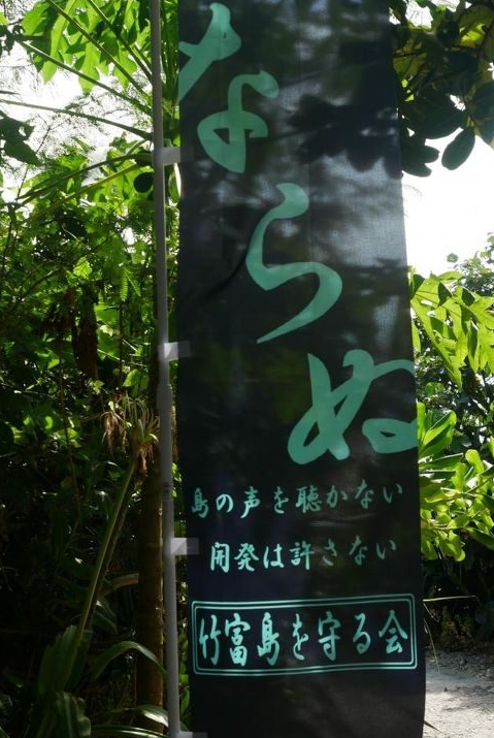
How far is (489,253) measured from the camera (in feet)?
27.6

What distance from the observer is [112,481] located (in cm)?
277

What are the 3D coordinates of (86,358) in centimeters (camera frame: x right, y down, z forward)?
(-42, -3, 247)

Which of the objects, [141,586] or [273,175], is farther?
[141,586]

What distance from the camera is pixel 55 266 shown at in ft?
8.24

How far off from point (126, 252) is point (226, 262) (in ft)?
2.49

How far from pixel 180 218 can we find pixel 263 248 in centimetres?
17

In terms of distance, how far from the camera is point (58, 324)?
2.44 metres

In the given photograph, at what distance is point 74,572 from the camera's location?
258 centimetres

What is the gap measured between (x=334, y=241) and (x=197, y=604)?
74 cm

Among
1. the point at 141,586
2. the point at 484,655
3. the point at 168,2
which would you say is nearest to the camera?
the point at 141,586

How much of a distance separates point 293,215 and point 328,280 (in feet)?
0.47

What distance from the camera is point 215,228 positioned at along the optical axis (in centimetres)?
182

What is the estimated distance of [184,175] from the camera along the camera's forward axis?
183 cm

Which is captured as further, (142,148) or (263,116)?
(142,148)

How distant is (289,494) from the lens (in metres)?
1.76

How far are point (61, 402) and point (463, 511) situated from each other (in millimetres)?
1358

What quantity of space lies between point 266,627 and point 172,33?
1.77m

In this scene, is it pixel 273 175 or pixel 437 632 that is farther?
pixel 437 632

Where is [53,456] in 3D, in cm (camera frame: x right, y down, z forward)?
(-57, 26, 277)

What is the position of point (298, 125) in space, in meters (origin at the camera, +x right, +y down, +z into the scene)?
(0.10, -0.49, 1.88)

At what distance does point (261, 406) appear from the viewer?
177cm

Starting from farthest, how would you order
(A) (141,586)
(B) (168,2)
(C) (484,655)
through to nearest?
(C) (484,655)
(B) (168,2)
(A) (141,586)
